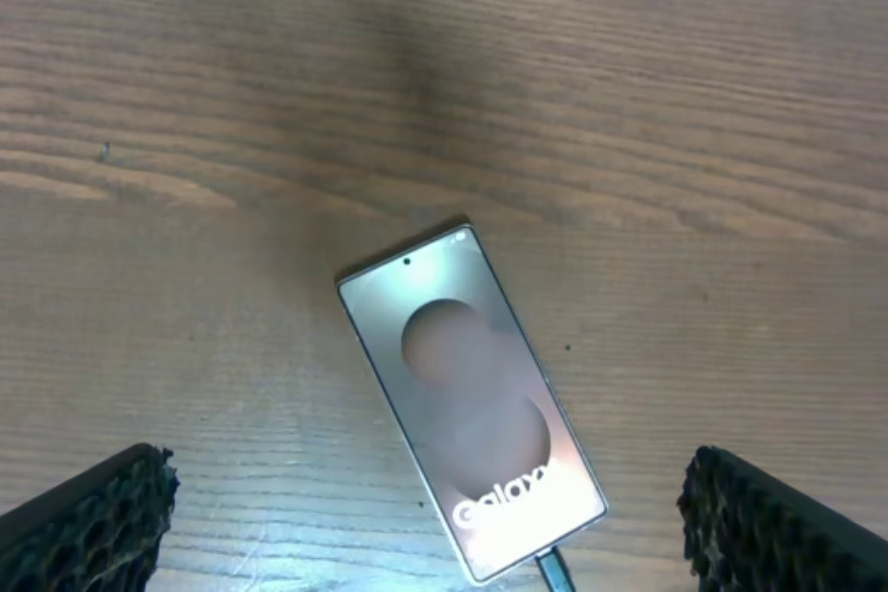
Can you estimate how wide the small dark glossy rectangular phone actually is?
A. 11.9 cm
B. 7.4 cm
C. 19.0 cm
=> B
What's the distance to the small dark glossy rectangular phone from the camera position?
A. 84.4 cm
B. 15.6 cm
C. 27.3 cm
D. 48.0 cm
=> C
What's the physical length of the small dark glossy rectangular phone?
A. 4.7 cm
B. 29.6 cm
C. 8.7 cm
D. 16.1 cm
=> D
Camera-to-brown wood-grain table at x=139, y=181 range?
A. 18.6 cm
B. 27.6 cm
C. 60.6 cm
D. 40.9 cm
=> B
